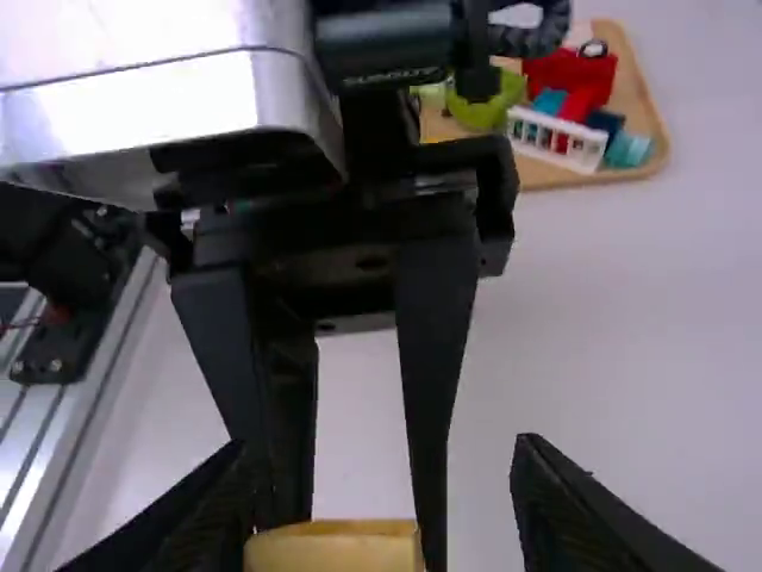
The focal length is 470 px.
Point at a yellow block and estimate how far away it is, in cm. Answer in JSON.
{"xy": [336, 549], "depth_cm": 8.3}
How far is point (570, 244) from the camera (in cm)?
40.5
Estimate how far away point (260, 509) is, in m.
0.11
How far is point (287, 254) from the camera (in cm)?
11.1
